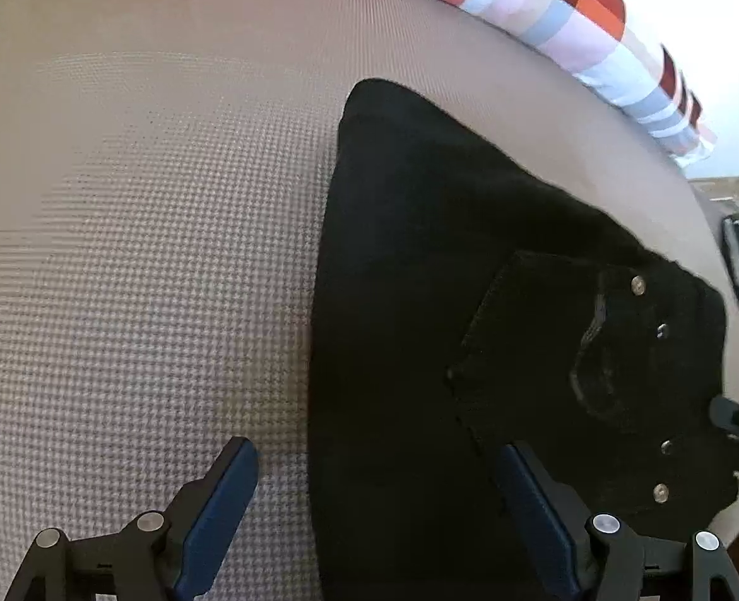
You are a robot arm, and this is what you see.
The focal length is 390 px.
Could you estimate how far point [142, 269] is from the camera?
Its depth is about 12cm.

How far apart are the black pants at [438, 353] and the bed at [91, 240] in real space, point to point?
Straight line: 14cm.

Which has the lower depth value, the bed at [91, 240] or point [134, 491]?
Pretty sure it's point [134, 491].

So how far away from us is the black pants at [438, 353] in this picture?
It's roughly 13cm from the lens.

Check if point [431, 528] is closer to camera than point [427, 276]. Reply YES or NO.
YES

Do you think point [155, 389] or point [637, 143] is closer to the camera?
Point [155, 389], I think.

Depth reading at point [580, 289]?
Its depth is about 15cm.

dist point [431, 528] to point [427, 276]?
I get 8cm.

